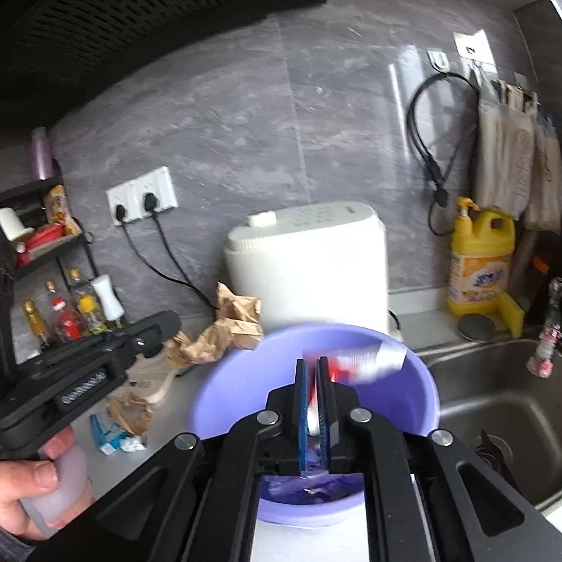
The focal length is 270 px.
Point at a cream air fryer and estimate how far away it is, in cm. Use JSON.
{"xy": [312, 262], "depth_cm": 27.6}
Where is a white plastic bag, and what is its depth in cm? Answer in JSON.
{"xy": [512, 149], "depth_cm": 31.6}
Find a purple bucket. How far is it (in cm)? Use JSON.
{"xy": [238, 387], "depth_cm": 24.7}
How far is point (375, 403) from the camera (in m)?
0.264
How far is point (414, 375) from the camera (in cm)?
19.7
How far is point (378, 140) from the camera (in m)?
0.408
